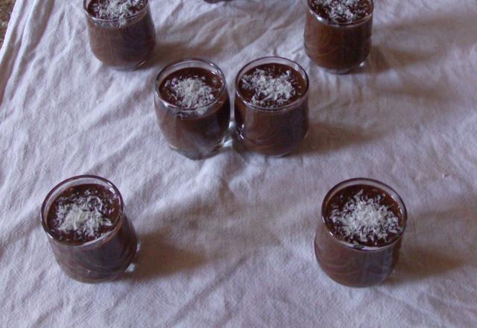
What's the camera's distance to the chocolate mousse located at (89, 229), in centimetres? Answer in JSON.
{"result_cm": 62.8}
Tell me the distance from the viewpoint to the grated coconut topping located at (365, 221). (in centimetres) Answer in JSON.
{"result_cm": 62.4}
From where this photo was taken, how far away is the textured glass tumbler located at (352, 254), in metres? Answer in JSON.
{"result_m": 0.617}
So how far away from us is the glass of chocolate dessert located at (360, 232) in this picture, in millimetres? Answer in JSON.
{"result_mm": 621}
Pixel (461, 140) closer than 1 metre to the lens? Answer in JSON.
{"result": true}
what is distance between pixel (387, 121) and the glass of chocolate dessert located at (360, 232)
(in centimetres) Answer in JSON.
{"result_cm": 14.8}
